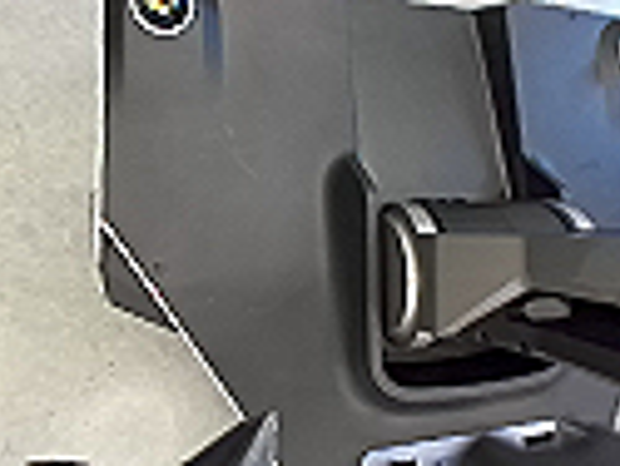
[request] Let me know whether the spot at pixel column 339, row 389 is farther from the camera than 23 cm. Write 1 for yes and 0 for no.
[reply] 1
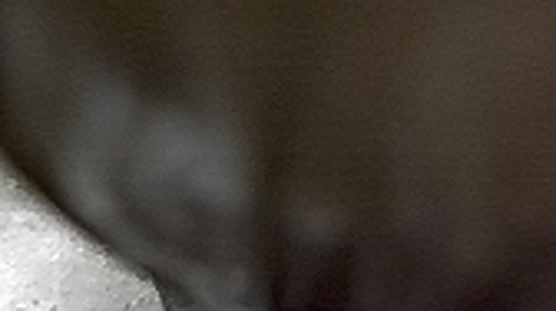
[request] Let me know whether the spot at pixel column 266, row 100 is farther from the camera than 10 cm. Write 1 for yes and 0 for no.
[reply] 0
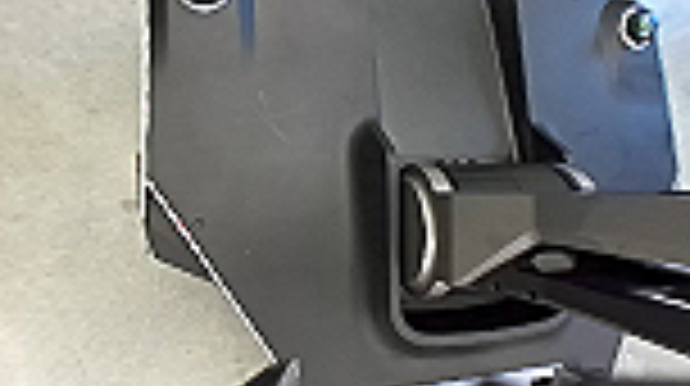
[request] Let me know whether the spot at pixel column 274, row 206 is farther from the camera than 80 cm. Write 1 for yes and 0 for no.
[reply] 0
